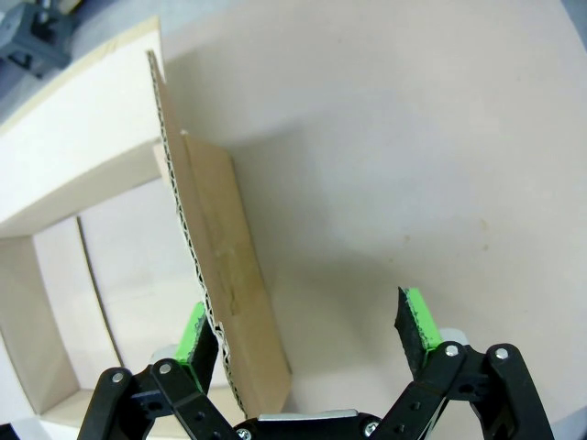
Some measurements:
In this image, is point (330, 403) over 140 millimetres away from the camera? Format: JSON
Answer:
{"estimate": true}
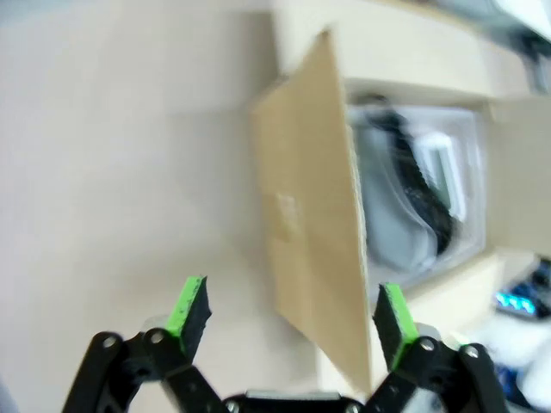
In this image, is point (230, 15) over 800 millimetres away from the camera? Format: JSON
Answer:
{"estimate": false}
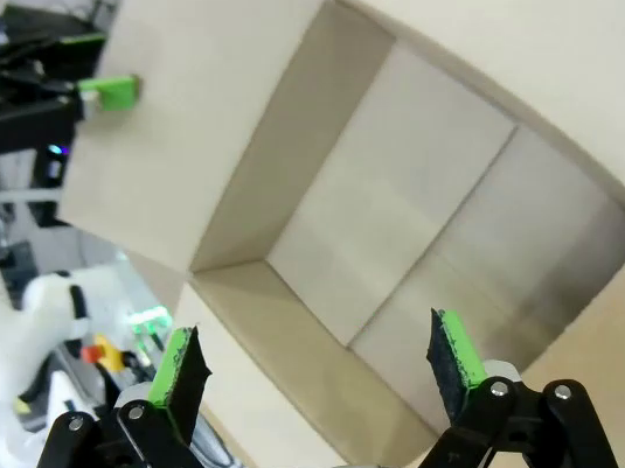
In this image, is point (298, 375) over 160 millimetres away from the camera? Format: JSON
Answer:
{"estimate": true}
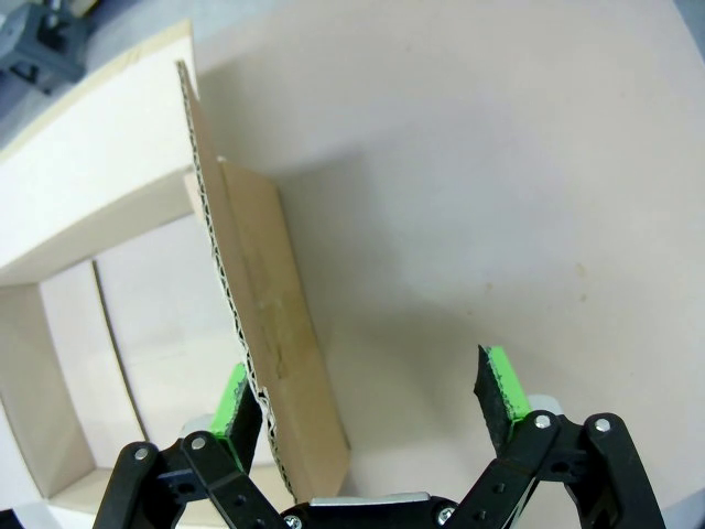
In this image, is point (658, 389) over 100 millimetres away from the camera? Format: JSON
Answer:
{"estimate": true}
